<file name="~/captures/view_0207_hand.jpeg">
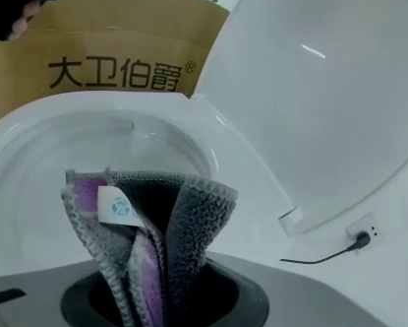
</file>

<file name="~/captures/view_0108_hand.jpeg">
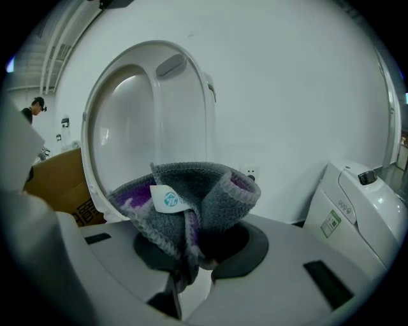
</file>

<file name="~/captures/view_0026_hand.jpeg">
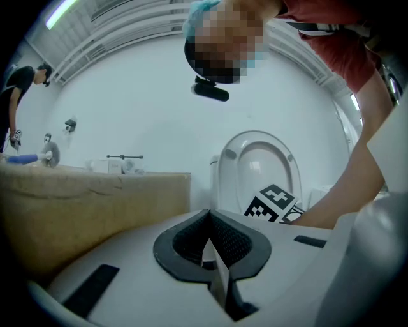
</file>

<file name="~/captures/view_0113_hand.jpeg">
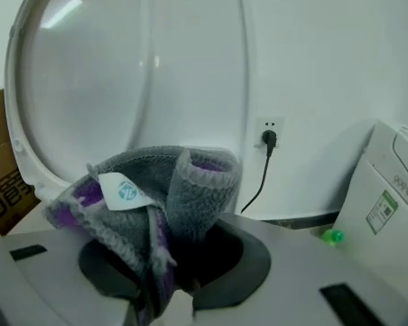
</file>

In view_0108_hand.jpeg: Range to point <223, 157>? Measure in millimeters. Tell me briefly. 340mm.
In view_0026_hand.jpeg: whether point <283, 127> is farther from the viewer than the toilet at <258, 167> yes
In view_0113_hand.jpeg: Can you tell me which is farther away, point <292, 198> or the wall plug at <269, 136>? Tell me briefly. It's point <292, 198>.
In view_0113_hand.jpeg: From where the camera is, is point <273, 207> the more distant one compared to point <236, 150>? yes
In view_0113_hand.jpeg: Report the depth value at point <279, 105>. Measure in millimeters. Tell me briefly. The depth is 297mm.
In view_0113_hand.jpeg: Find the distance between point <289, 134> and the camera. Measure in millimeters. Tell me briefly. The camera is 334mm from point <289, 134>.
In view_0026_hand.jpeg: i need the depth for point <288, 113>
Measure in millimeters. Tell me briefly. I'd say 654mm.
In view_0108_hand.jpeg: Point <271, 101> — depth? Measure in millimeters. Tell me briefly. 258mm or so.
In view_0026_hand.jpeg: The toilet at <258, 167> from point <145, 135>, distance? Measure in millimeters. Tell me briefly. Roughly 584mm in a straight line.
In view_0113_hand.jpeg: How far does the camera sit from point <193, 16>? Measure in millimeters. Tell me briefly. I'd estimate 193mm.
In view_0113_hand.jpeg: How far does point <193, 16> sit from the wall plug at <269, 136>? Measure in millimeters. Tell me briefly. My estimate is 327mm.
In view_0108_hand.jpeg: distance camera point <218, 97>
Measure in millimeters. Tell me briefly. 282mm from the camera.
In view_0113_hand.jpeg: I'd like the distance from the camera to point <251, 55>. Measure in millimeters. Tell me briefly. Around 241mm.
